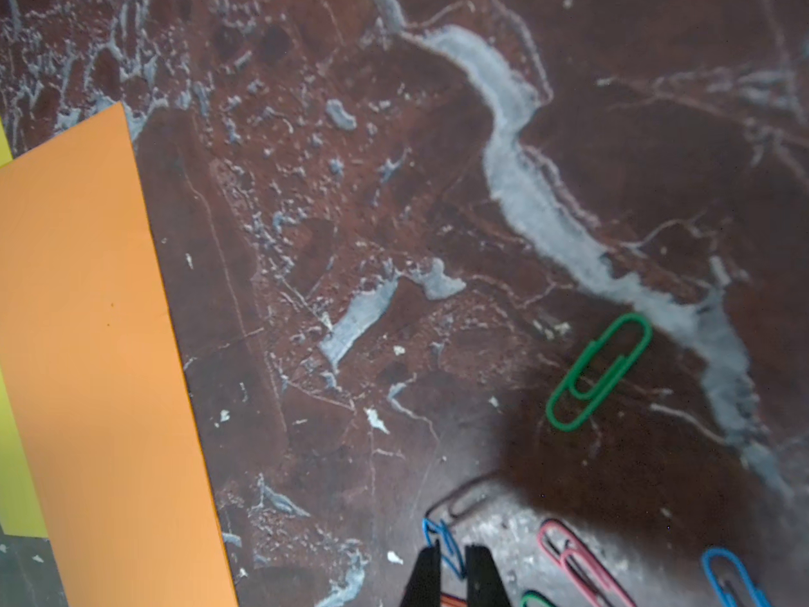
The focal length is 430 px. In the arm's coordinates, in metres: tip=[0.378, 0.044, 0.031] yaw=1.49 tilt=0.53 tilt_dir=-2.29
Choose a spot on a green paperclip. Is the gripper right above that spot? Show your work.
Green paperclip: at (600, 390)
Spot straight below the gripper: (452, 569)
Gap right in the picture ≈ 0.026 m
Gap up in the picture ≈ 0.036 m
Picture right, in the arm's axes = (cos(yaw), sin(yaw)) = (cos(1.49), sin(1.49)) = (0.081, 0.997)
Picture up, in the arm's axes = (-sin(yaw), cos(yaw)) = (-0.997, 0.081)
Move = gap right × picture right + gap up × picture up = 0.026 × (0.081, 0.997) + 0.036 × (-0.997, 0.081) = (-0.034, 0.029) m
Target = tip + move = (0.378, 0.044) + (-0.034, 0.029) = (0.344, 0.073) m
Length of the move = √((-0.034)² + 0.029²) = 0.045 m
Lined up (within 0.02 m)? 0.045 ≥ 0.02, so no
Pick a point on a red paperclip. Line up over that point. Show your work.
Red paperclip: at (574, 559)
Spot straight below the gripper: (452, 569)
Gap right in the picture ≈ 0.022 m
Gap up in the picture ≈ -0.004 m
Picture right, in the arm's axes = (cos(yaw), sin(yaw)) = (cos(1.49), sin(1.49)) = (0.081, 0.997)
Picture up, in the arm's axes = (-sin(yaw), cos(yaw)) = (-0.997, 0.081)
Move = gap right × picture right + gap up × picture up = 0.022 × (0.081, 0.997) + (-0.004) × (-0.997, 0.081) = (0.006, 0.022) m
Target = tip + move = (0.378, 0.044) + (0.006, 0.022) = (0.384, 0.066) m
Length of the move = √(0.006² + 0.022²) = 0.023 m
Already lined up (within 0.02 m)? 0.023 ≥ 0.02, so no
